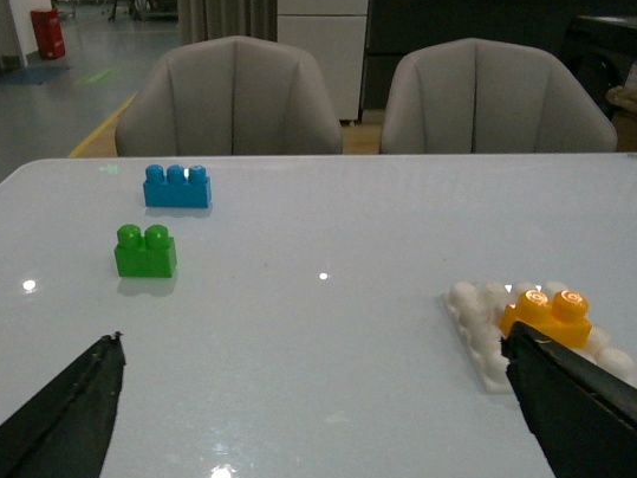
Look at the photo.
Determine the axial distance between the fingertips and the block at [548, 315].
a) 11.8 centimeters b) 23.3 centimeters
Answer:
b)
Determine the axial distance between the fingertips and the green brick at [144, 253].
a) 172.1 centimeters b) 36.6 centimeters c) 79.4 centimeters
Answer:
b)
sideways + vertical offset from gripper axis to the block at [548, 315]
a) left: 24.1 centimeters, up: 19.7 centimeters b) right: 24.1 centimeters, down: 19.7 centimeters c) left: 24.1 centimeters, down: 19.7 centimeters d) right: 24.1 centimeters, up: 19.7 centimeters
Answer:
b)
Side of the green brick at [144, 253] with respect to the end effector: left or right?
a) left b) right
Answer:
a)
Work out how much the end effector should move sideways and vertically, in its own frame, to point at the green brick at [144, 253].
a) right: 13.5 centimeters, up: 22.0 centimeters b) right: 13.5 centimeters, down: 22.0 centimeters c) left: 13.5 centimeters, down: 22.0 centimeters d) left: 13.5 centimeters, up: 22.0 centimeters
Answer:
c)
